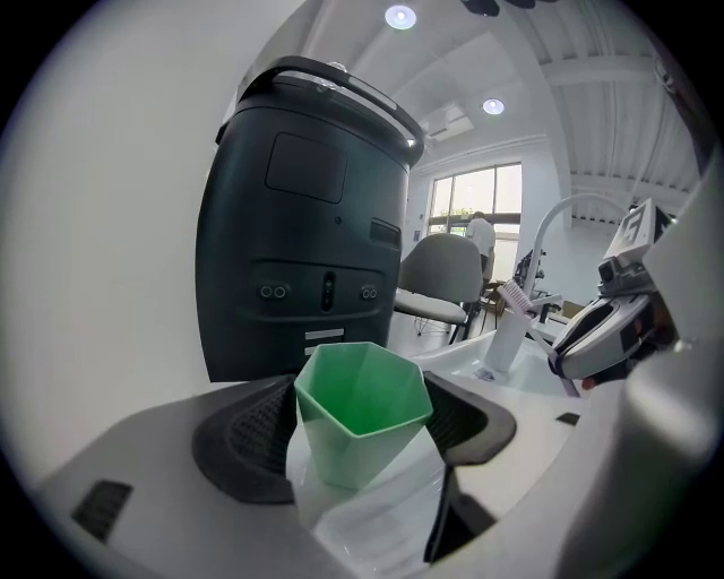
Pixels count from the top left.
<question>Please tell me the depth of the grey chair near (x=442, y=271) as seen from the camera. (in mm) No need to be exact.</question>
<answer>around 678 mm</answer>
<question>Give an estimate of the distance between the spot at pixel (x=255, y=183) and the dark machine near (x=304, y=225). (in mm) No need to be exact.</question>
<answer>around 121 mm</answer>
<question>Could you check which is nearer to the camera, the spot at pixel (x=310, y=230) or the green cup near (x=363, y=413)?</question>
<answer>the green cup near (x=363, y=413)</answer>
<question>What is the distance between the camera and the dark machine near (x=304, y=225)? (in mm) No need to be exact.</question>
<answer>around 310 mm</answer>
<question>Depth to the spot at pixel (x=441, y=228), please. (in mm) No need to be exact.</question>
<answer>around 5584 mm</answer>
